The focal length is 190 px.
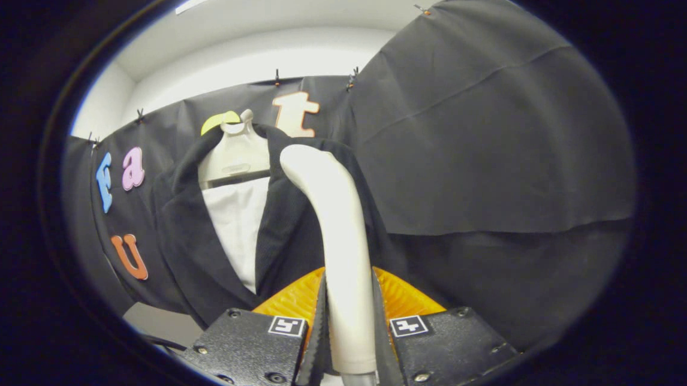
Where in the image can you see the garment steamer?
[339,235]

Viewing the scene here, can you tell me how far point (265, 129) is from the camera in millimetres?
306

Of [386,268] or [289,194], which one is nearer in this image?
[289,194]

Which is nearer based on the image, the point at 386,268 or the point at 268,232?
the point at 268,232

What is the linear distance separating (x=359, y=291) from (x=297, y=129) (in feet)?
2.635

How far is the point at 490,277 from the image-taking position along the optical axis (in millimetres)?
342

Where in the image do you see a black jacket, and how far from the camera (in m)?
(291, 229), 0.269 m

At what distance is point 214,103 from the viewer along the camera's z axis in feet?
2.121

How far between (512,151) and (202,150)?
1.905ft

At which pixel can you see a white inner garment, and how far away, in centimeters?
(237, 226), 26.1 centimeters

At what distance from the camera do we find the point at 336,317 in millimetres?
91

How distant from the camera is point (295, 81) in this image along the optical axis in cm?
79.4

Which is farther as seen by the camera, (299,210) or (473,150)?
(473,150)

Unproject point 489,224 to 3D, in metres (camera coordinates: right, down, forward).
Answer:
(0.324, 0.083, 0.334)

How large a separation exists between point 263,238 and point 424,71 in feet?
1.992

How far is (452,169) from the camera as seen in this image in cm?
41.3

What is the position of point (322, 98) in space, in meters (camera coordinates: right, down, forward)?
(-0.110, -0.530, 0.838)

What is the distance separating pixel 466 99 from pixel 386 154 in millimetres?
367

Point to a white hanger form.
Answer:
(235, 154)

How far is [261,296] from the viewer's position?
230 millimetres

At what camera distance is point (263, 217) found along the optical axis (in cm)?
25.9
